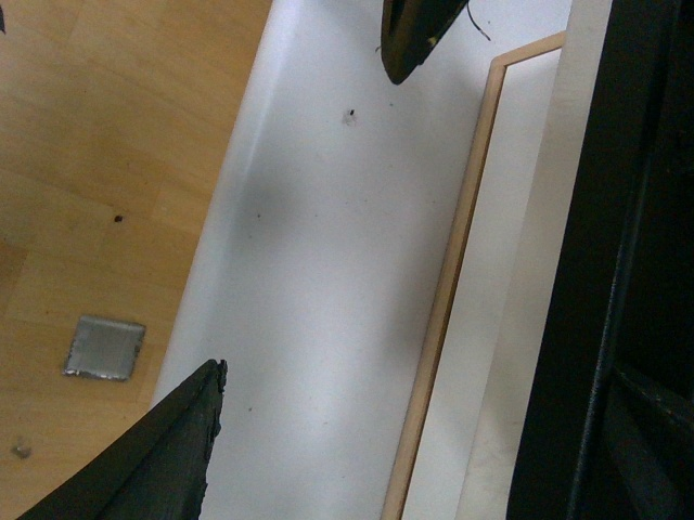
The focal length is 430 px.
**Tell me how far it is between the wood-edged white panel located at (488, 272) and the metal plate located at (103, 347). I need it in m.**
Best guess: 0.78 metres.

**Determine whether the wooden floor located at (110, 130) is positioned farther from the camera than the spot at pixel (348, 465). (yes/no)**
Yes.

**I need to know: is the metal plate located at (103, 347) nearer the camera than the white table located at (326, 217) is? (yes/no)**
No.

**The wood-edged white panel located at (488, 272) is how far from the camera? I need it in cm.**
Somewhere near 27 centimetres.

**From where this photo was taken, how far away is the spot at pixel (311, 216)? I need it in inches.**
Approximately 10 inches.

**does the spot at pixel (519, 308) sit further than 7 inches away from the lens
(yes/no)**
No.

